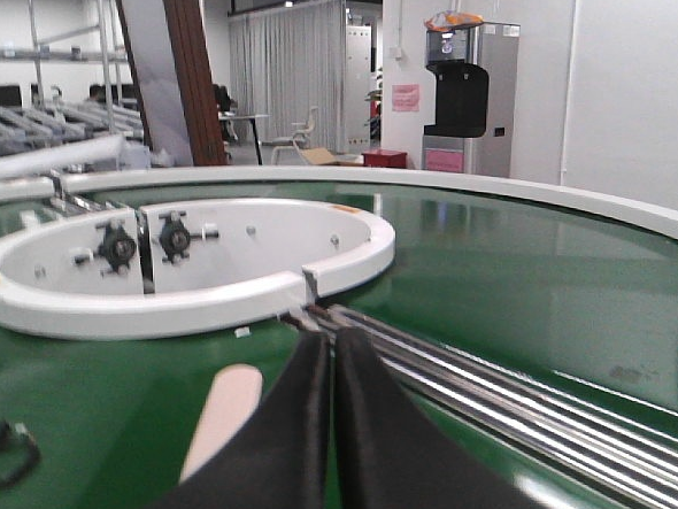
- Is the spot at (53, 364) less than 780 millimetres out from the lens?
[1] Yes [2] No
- 1
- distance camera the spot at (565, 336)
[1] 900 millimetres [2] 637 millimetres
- 2
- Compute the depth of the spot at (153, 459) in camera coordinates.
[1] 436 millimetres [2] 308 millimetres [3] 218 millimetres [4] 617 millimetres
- 1
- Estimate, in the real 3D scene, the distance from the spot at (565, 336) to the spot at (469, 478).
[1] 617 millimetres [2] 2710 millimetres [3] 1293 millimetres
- 1
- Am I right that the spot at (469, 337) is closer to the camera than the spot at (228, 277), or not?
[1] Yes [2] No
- 1
